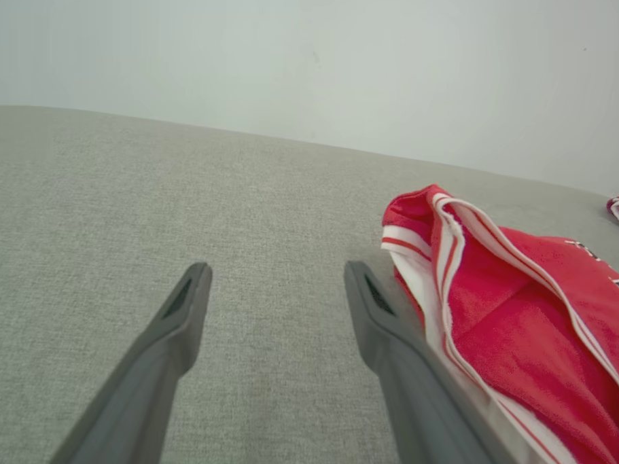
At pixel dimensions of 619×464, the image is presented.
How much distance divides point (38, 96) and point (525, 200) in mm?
802

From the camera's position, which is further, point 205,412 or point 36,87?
point 36,87

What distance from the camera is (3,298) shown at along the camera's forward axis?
0.155 m

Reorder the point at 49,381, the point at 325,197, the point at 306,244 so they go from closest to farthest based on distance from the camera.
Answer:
the point at 49,381, the point at 306,244, the point at 325,197

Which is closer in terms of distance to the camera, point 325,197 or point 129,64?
point 325,197

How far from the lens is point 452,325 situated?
0.569 ft

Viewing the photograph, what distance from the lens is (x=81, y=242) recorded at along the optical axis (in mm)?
193

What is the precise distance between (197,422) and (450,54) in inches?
29.12

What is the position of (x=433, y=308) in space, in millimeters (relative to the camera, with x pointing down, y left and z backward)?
(38, -61, -175)

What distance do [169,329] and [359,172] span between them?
0.308 m

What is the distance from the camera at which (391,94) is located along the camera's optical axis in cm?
68.5

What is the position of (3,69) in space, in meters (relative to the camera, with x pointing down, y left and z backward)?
(-0.297, 0.557, -0.521)

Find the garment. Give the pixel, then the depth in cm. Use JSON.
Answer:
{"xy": [528, 325], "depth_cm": 17.9}

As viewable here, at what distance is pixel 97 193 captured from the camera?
0.234 metres

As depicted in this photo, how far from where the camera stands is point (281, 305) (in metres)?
0.196

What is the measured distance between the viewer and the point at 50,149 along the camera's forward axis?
0.274 metres

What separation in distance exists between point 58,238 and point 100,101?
527mm

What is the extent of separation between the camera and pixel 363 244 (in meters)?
0.258
